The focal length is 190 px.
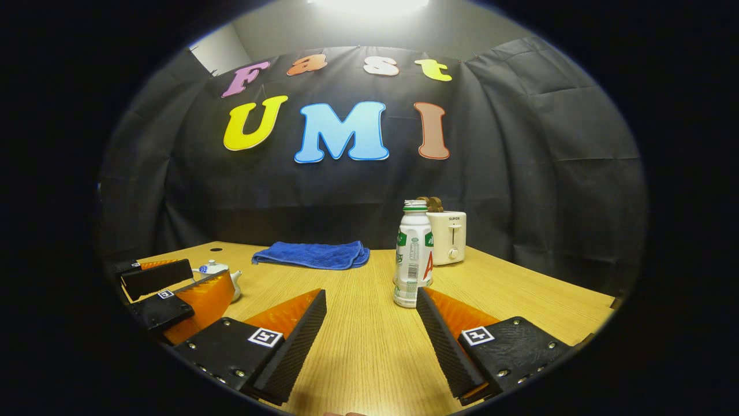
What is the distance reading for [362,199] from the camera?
65.9 centimetres

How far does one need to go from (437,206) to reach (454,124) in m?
0.501

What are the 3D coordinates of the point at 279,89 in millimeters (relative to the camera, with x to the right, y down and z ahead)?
(-440, -663, 614)

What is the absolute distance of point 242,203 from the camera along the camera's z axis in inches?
24.18

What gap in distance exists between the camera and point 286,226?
643 millimetres

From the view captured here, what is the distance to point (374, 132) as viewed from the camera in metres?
0.650

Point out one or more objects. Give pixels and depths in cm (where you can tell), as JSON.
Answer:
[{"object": "water bottle", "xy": [413, 257]}, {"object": "white toaster", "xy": [449, 236], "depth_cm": 45.6}, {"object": "folded blue towel", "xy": [311, 253], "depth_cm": 49.5}]

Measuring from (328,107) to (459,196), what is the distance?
0.686 metres

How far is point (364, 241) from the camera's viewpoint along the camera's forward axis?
67.8 cm

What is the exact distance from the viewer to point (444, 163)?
69.7cm

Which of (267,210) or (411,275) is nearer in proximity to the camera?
(411,275)

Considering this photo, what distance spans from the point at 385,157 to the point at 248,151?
0.564 m

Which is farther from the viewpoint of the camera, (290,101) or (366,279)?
(290,101)

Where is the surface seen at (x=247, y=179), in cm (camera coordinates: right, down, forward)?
(-49.4, -14.9, 60.8)

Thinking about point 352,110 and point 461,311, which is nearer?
point 461,311

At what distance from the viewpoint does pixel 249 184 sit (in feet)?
2.005

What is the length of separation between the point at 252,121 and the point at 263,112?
63mm

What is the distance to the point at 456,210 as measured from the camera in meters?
0.709
